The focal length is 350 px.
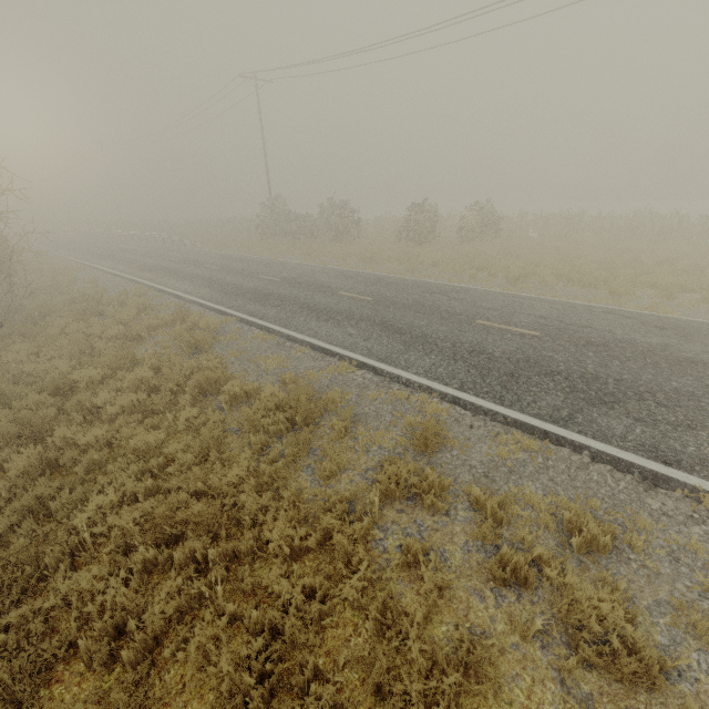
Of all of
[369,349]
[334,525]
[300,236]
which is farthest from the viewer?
[300,236]

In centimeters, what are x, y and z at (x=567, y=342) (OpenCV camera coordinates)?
(527, -29, 876)

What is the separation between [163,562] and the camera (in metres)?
4.65

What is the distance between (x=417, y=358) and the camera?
8.76m

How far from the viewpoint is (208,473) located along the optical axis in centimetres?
573

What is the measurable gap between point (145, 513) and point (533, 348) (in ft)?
28.1

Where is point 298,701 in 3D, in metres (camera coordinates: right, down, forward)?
(-0.49, 3.04, 3.10)

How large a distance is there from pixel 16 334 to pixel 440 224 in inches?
972

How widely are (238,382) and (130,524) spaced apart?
12.4 ft

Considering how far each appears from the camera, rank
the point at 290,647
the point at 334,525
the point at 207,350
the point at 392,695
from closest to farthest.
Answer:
the point at 392,695 → the point at 290,647 → the point at 334,525 → the point at 207,350

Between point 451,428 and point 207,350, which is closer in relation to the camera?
point 451,428

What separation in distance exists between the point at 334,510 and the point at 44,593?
379 centimetres

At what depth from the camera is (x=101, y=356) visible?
1077 cm

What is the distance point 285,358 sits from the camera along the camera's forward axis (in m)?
9.76

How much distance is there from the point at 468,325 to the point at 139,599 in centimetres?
919

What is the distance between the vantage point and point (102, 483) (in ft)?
19.3

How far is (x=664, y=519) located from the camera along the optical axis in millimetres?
4625

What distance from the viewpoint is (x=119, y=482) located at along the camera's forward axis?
5.72 metres

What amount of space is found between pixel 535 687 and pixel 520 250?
1965 cm

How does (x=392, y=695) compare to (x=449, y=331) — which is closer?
(x=392, y=695)

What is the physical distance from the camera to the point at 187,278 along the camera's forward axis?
18.8 meters

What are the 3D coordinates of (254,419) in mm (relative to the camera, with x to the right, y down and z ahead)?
(-1932, 1249, 6832)

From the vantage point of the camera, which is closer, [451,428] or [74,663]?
[74,663]
